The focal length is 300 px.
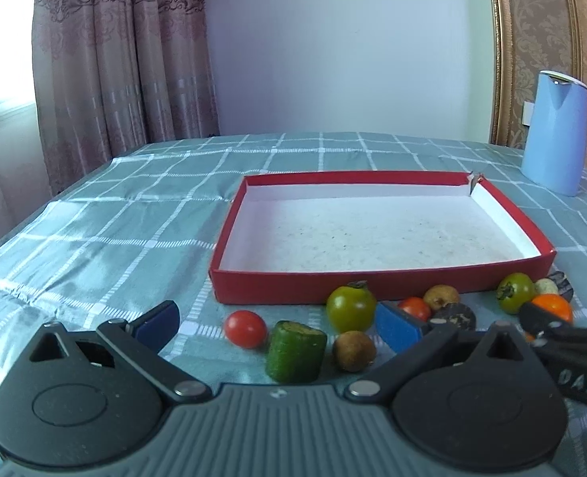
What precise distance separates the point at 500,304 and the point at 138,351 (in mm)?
248

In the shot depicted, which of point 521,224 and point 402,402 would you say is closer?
point 402,402

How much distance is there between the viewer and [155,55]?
86.4 cm

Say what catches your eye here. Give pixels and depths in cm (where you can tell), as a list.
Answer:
- blue kettle (556, 132)
- green tomato (351, 308): 18.5 cm
- shallow red box (392, 285): 20.6 cm
- red tomato (245, 328): 18.3 cm
- brown longan (353, 350): 16.5 cm

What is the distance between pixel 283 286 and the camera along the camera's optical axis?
209 millimetres

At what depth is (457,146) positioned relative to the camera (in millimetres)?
619

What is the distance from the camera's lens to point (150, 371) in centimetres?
6.5

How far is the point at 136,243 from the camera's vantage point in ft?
1.00

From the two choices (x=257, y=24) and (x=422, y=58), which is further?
(x=257, y=24)

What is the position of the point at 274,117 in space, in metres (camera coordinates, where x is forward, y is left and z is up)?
(1.266, 0.084, 0.549)

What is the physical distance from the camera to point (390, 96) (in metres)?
1.06

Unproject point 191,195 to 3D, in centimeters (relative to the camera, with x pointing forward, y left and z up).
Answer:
(40.1, 14.4, 6.1)

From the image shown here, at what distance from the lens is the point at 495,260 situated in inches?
10.00

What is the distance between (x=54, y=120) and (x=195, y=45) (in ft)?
2.62

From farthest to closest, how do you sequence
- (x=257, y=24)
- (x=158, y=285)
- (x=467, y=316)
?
(x=257, y=24)
(x=158, y=285)
(x=467, y=316)

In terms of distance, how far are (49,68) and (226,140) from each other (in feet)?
2.07

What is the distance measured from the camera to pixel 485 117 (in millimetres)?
934

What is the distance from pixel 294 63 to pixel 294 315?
119.6 centimetres
